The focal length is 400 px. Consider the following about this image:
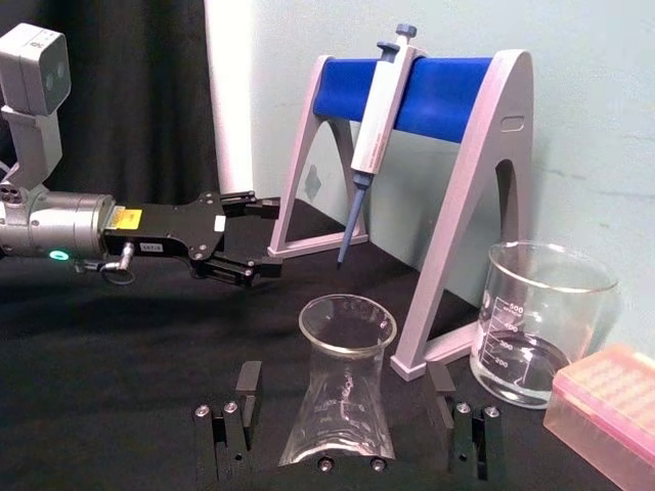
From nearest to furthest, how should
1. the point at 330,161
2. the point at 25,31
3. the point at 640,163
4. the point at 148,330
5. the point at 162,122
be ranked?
the point at 25,31 → the point at 640,163 → the point at 148,330 → the point at 330,161 → the point at 162,122

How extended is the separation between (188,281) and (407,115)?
0.331 m

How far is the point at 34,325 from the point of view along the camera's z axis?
0.419 m

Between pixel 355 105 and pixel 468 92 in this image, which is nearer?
pixel 468 92

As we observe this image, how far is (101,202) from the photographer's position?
331mm

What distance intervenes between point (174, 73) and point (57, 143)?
28.06 inches

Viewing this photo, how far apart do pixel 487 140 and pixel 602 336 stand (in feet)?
0.698

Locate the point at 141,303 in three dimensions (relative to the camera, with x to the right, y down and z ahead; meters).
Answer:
(-0.212, 0.067, 0.464)

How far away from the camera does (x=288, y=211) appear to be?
566 millimetres

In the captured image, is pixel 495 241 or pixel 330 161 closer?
pixel 495 241

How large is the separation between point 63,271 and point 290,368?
35.5cm

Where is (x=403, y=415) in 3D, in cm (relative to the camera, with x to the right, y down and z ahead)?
(6.4, 13.8, 32.6)

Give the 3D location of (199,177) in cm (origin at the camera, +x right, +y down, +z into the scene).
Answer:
(-32.0, -17.4, 102.4)

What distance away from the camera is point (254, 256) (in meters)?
0.586

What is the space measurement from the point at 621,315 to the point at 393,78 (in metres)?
0.288

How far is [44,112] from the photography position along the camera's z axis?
0.252m

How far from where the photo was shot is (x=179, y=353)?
0.386 m

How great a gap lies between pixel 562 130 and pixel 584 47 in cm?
6.7

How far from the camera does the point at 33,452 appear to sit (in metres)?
0.284

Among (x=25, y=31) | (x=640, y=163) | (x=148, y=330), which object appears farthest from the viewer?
(x=148, y=330)

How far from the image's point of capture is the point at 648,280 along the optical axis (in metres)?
0.321

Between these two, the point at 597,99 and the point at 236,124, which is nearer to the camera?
the point at 597,99

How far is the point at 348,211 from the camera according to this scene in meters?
0.711
